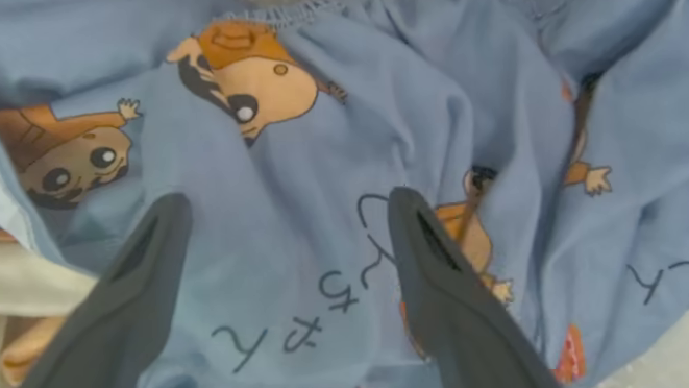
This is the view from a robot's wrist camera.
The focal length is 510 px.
### Need the farther of pixel (111, 99) and pixel (425, 249) from the camera. Reply in plain English.
I'd go with pixel (111, 99).

### 10 in: is pixel (629, 236) farther than that from the camera?
No.

### How far does the camera sit from pixel (333, 135)? Reply in plain English.
Estimated at 4.4 in.

### I need the actual distance from pixel (39, 86) to pixel (87, 173), not the on-screen one. Reply in plain English.
Just about 1.0 in.

### What is the depth value of pixel (552, 137)? Reply in plain English.
4.9 in, roughly.

